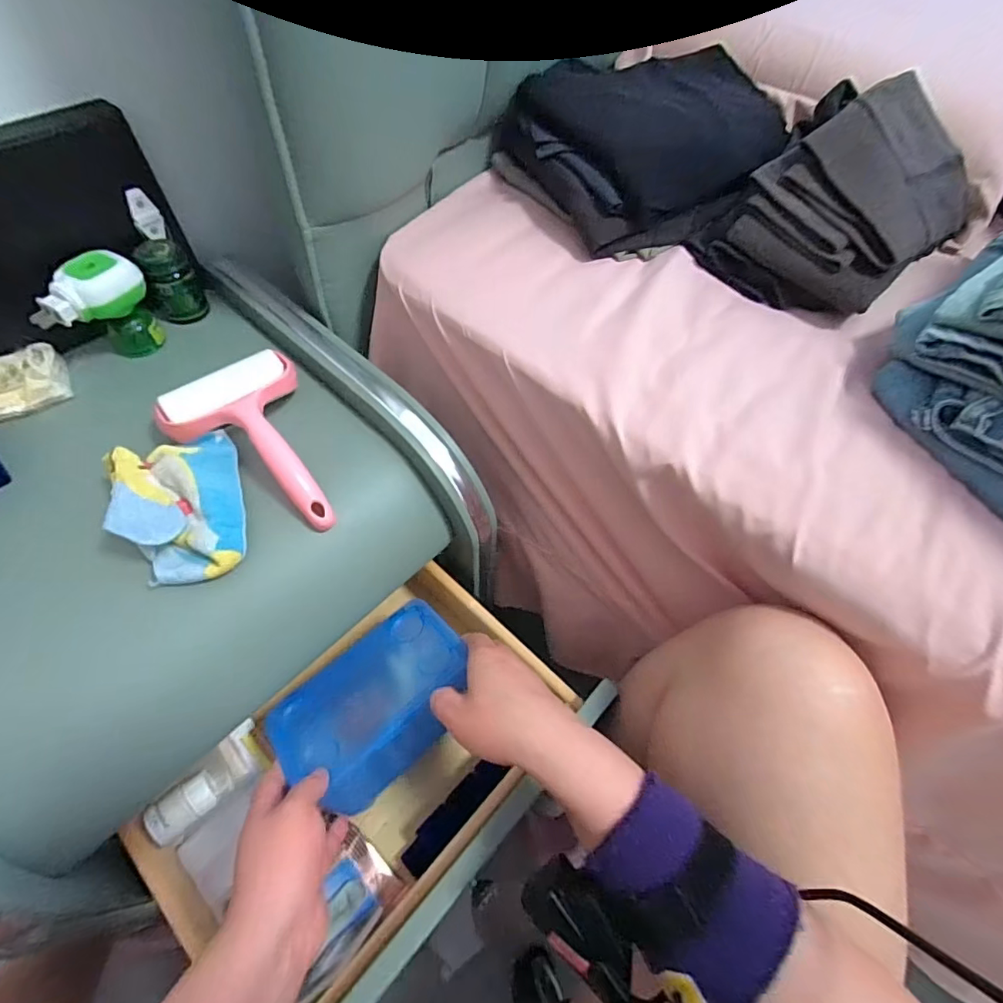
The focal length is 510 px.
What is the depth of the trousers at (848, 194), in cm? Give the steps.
Edge pixels: (918, 77), (724, 283)
Actual span ~ 24.6 cm
Apparent span = sqrt((918 - 724)**2 + (283 - 77)**2) = 283 px
Distance from the camera = focal length * actual span / apparent span = 510 * 24.6 / 283 = 44.3 cm
